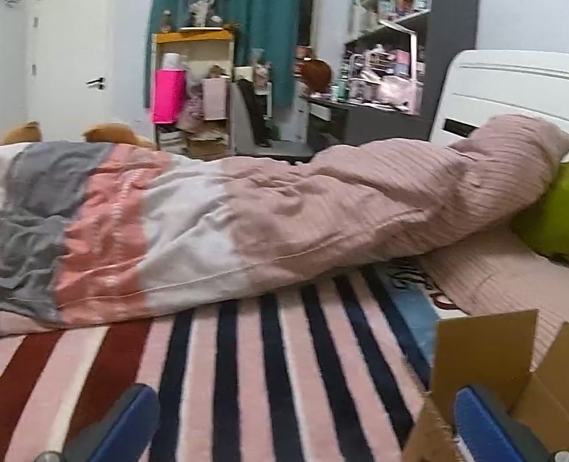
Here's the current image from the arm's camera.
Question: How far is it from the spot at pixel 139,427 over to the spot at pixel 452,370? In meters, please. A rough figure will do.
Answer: 0.28 m

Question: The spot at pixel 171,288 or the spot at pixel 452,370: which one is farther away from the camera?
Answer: The spot at pixel 171,288

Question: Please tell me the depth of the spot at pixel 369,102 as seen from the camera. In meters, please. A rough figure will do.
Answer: 1.62 m

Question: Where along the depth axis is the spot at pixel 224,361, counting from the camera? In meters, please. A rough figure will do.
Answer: 0.45 m

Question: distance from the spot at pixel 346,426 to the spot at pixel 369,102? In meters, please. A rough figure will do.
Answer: 1.57 m

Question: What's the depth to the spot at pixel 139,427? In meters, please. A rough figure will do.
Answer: 0.09 m

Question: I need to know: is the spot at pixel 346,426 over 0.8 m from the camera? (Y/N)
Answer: N

